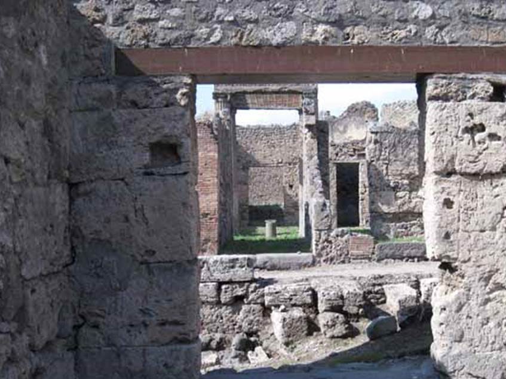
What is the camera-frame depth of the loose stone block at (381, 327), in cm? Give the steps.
Opposite edges: (365, 332), (397, 321)
Physical size across the view: about 39.6 cm
Size in the image = sqrt((397 - 365)^2 + (332 - 321)^2) = 34 px
Focal length: about 630 px
Distance = focal length * physical size / size in the image = 630 * 39.6 / 34 = 733.8 cm
